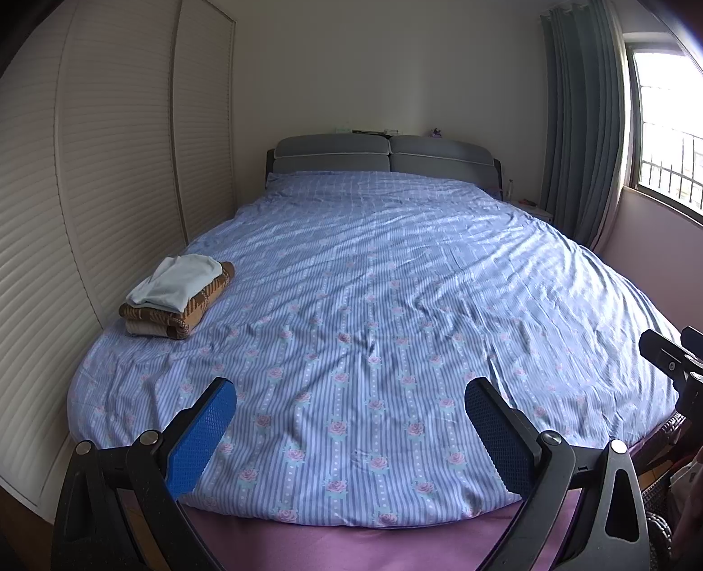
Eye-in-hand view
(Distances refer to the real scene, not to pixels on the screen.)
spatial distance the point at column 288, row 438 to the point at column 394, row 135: 226.9 cm.
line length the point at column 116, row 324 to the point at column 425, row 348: 69.5 cm.
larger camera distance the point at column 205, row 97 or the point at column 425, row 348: The point at column 205, row 97.
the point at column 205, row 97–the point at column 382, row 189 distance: 156.3 cm.
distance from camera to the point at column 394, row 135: 202.0 cm.
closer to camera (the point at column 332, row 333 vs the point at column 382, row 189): The point at column 332, row 333.
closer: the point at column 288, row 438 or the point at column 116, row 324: The point at column 288, row 438.
